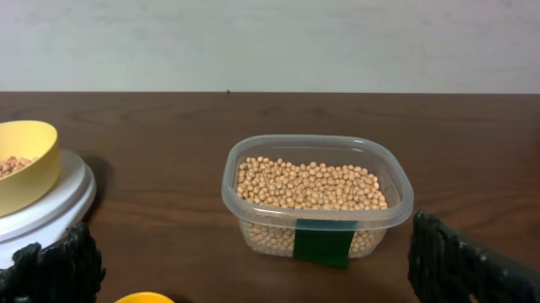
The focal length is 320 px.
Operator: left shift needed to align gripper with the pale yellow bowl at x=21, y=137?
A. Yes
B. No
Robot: A.
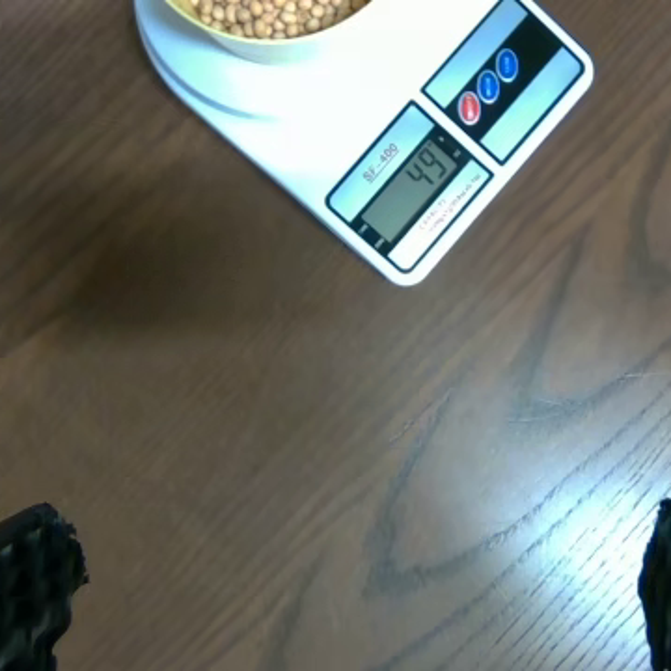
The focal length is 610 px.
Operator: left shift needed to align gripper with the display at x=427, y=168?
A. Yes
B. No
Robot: B.
